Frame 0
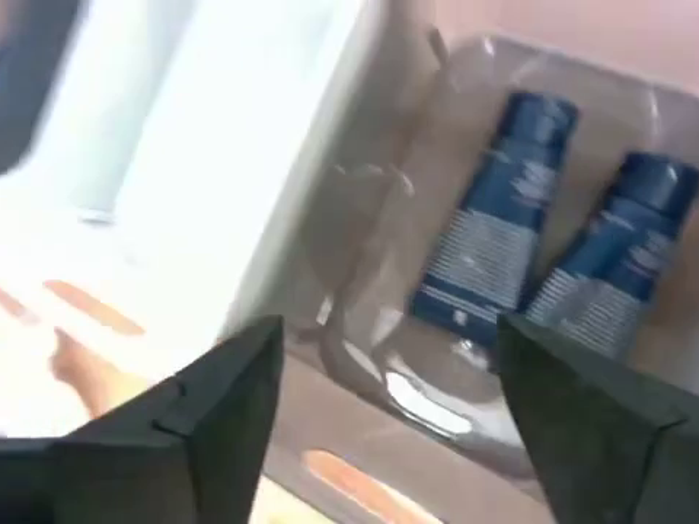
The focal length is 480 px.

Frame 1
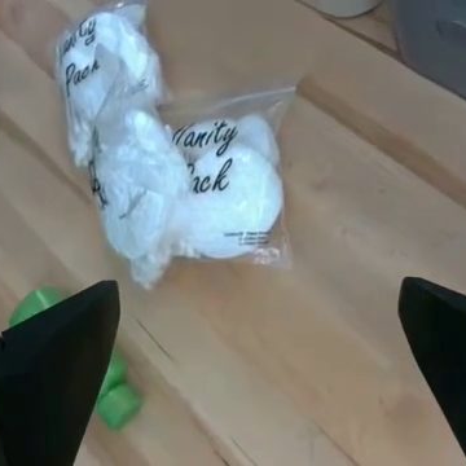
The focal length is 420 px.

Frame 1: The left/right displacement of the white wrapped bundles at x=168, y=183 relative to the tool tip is 4.1 centimeters left.
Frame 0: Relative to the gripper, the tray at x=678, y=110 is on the right.
